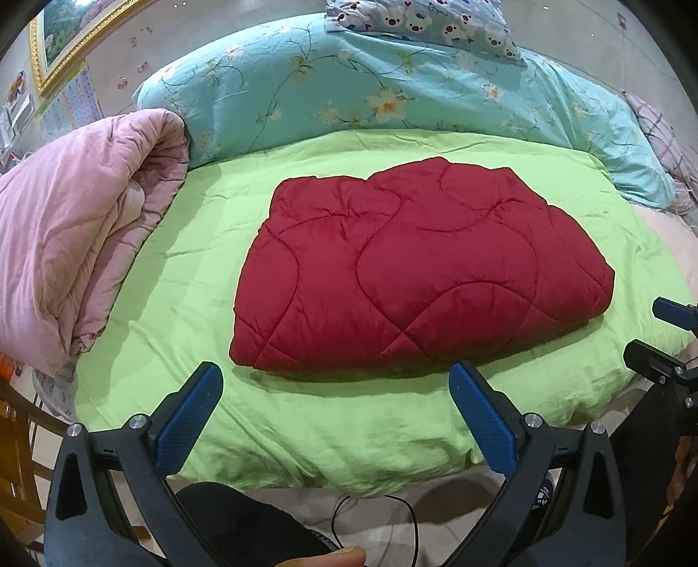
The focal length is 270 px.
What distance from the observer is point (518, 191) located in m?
0.351

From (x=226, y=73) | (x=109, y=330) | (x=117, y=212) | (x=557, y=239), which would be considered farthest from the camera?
(x=226, y=73)

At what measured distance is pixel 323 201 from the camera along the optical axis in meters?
0.375

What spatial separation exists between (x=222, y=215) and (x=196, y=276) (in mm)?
177

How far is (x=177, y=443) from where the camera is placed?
6.9 cm

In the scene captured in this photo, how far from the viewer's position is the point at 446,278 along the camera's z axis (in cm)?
24.6

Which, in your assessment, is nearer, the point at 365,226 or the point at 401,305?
the point at 401,305

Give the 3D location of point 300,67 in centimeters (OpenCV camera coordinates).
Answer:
(-8.8, -53.2, 49.3)

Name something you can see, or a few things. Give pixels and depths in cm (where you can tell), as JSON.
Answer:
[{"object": "rolled pink quilt", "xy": [73, 235]}, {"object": "blue floral duvet", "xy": [392, 83], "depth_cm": 52.0}, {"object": "green-sheeted bed", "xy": [183, 279], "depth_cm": 43.4}, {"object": "bear-print pillow", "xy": [428, 22]}, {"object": "red quilted garment", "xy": [415, 279], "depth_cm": 25.2}]

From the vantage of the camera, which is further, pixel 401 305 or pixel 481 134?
pixel 481 134

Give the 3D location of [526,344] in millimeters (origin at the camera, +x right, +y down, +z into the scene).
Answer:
(232, 71, 265)

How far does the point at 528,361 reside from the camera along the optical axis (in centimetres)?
25.3

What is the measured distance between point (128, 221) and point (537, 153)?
1.118 m

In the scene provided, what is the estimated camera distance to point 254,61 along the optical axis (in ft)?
1.540

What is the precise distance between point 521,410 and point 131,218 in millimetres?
785

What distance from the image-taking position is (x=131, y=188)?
46.2 cm

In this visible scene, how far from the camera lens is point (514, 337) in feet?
0.783

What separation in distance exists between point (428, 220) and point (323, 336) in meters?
0.180
